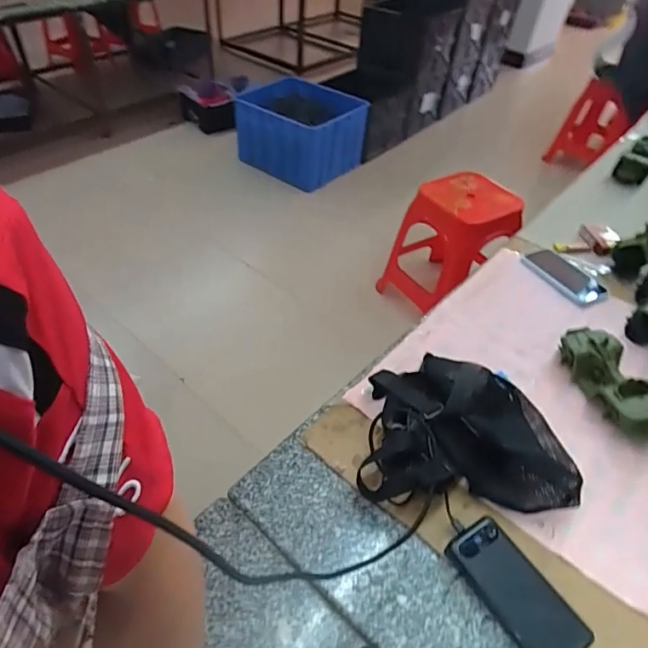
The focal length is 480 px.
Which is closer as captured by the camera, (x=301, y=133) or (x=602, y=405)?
(x=602, y=405)

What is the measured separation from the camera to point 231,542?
59.3 centimetres

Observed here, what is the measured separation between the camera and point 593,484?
69.1 centimetres

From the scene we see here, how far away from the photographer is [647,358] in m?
0.899

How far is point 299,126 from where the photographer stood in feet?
8.786

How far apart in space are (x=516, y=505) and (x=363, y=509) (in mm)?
195

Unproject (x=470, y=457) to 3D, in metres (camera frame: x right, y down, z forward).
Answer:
(0.193, 0.178, 0.646)

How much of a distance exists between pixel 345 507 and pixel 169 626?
1.218 feet

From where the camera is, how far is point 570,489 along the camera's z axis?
0.627m

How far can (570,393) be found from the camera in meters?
0.817

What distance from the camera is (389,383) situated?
698mm

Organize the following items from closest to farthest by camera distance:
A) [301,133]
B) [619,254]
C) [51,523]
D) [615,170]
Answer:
1. [51,523]
2. [619,254]
3. [615,170]
4. [301,133]

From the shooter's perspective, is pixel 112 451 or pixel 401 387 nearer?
pixel 112 451

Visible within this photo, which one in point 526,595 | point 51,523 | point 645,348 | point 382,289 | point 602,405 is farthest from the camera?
point 382,289

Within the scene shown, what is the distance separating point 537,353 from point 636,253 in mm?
356

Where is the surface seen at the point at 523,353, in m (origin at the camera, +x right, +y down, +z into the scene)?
(0.344, 0.052, 0.854)

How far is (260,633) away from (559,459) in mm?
421

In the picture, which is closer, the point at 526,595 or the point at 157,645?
the point at 157,645

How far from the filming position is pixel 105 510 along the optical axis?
21.8 centimetres

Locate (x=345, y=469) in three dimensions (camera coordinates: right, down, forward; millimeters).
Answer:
(29, 204, 671)

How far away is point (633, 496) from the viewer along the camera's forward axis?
676 mm

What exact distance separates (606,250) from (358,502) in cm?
85.0

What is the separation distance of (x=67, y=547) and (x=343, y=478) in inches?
18.79
